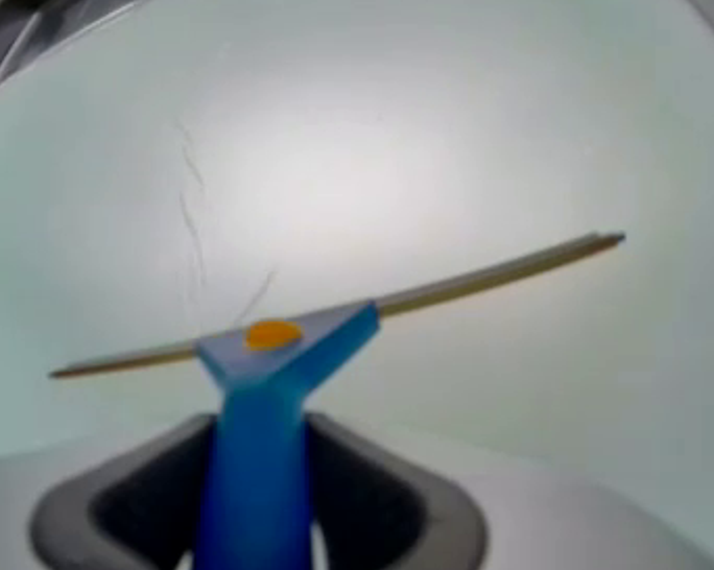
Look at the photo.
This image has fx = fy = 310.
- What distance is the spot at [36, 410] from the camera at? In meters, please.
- 0.199 m.
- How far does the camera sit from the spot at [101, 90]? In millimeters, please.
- That's 302 mm.
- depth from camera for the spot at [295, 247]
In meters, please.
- Its depth is about 0.235 m.
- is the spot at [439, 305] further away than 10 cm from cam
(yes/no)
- yes
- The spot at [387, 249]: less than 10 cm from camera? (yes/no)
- no
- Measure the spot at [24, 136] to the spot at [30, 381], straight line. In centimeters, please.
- 43.6 cm or so.
